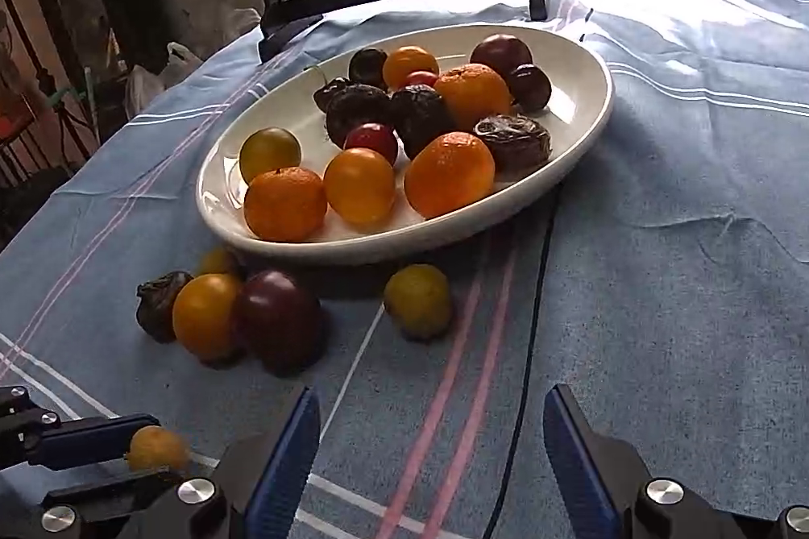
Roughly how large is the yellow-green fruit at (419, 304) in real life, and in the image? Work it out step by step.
Physical span ≈ 3.0 cm
Edge pixels: (407, 266), (431, 338)
Span in pixels = √((431 − 407)² + (338 − 266)²) = 76 px
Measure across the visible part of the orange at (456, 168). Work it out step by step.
Physical span ≈ 4.3 cm
Edge pixels: (404, 191), (491, 154)
Span in pixels = √((491 − 404)² + (191 − 154)²) = 95 px
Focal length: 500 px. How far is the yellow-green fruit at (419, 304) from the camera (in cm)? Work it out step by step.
Distance = focal length × physical span / span in pixels = 500 × 3.0 / 76 = 19.7 cm
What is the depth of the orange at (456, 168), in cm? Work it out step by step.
Distance = focal length × physical span / span in pixels = 500 × 4.3 / 95 = 22.6 cm
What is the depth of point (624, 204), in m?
0.220
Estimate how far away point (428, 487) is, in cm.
15.1
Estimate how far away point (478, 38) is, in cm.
35.0
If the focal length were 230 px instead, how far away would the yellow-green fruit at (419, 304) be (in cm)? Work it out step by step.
Distance = focal length × physical span / span in pixels = 230 × 3.0 / 76 = 9.1 cm
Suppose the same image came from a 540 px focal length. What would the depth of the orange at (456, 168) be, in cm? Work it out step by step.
Distance = focal length × physical span / span in pixels = 540 × 4.3 / 95 = 24.4 cm
